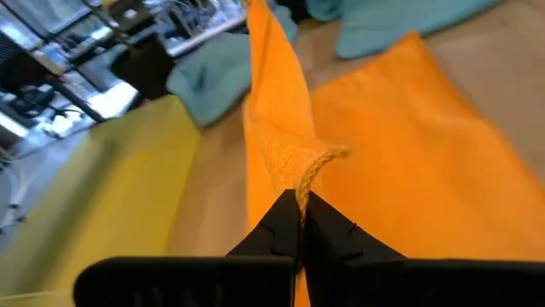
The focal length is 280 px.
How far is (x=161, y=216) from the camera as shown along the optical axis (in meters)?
0.338

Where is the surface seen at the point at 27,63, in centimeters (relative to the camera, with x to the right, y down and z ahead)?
(-173.8, -65.3, 191.9)

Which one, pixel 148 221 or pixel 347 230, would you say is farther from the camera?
pixel 148 221

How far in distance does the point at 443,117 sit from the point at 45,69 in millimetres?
2534

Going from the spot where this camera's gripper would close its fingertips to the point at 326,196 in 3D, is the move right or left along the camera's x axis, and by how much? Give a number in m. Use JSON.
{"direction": "right", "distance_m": 0.036}

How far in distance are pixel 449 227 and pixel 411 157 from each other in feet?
0.224

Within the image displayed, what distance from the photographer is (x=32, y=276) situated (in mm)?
325

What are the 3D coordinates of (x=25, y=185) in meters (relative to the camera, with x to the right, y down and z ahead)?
(-2.926, 0.338, 3.196)

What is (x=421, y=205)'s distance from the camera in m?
0.206

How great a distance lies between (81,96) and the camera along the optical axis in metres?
2.757

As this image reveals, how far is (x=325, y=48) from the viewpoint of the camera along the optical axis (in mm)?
413

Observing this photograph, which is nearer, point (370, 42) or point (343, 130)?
point (343, 130)

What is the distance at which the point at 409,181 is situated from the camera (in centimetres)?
22.4

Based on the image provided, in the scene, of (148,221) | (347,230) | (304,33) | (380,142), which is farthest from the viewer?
(304,33)

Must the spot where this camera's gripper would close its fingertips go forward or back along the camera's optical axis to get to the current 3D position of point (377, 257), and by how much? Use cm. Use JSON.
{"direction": "back", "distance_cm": 5.1}

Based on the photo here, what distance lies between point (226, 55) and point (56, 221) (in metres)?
0.346

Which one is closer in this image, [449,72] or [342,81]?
[449,72]

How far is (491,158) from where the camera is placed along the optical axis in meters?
0.205

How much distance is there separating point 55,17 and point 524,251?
4255 mm

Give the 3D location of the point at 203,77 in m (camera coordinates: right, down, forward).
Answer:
(-0.131, -0.144, 0.500)

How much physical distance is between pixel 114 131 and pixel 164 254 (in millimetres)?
241

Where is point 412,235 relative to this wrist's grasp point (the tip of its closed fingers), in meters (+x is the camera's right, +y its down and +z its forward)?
(0.088, 0.037, 0.086)

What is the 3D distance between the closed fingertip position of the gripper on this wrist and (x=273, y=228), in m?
0.039

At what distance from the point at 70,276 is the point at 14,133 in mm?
5374

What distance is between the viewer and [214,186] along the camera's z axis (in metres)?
0.333

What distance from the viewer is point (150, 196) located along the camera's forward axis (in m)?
0.372

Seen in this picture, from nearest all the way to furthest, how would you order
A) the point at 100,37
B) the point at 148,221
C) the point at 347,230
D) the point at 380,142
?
the point at 347,230
the point at 380,142
the point at 148,221
the point at 100,37
